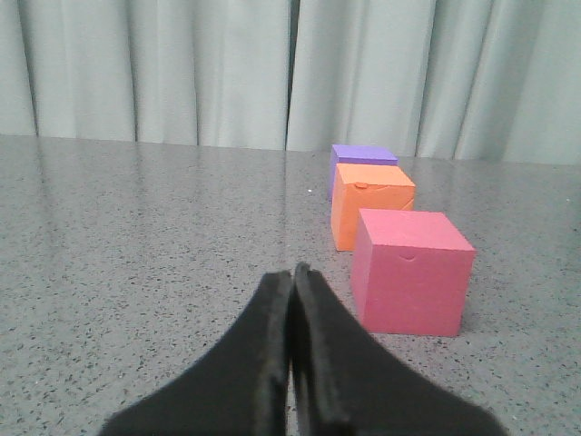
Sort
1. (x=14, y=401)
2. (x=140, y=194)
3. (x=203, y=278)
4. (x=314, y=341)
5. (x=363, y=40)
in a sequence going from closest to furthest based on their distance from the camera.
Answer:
(x=314, y=341) → (x=14, y=401) → (x=203, y=278) → (x=140, y=194) → (x=363, y=40)

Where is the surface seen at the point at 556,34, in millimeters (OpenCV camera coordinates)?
(400, -245, 676)

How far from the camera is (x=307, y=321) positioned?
0.093 metres

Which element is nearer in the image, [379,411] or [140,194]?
[379,411]

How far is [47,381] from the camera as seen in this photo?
221 mm

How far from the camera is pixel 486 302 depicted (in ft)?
1.028

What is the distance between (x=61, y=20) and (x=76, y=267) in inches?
19.11

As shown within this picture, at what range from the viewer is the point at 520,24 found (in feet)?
2.192

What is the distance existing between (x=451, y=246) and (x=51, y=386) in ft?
0.725

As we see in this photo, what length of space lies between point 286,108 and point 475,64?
0.296 m

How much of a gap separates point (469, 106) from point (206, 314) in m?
0.581

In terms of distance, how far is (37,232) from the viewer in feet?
1.250

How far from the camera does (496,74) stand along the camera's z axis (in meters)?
0.685

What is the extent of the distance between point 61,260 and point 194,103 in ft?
1.365

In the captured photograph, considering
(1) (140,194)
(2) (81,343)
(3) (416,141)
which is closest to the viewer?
(2) (81,343)

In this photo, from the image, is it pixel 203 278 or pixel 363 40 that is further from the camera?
pixel 363 40

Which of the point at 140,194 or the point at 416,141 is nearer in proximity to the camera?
the point at 140,194

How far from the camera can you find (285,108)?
0.704m

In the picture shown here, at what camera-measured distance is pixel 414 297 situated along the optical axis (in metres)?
0.264

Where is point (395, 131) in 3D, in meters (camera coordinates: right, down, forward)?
(0.165, -0.106, 0.707)

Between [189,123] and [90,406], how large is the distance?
0.550m

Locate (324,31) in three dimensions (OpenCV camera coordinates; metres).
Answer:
(0.050, -0.248, 0.667)

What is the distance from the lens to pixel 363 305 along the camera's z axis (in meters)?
0.270
